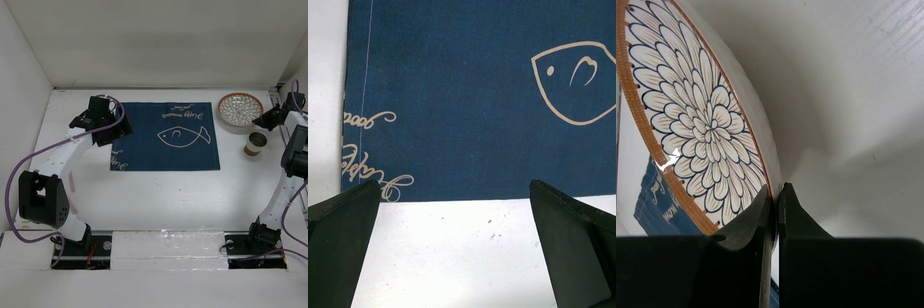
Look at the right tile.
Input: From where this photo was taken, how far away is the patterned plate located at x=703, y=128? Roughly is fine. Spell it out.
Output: Twenty-two centimetres.
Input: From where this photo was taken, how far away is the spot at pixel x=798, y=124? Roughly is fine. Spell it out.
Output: Seventeen centimetres.
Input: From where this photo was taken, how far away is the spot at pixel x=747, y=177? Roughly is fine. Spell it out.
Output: Nineteen centimetres.
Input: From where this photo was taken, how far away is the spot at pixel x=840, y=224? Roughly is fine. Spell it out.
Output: Eighteen centimetres.
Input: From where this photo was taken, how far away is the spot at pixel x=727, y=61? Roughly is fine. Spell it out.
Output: Eleven centimetres.
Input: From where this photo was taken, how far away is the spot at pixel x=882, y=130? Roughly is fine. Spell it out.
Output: Thirteen centimetres.
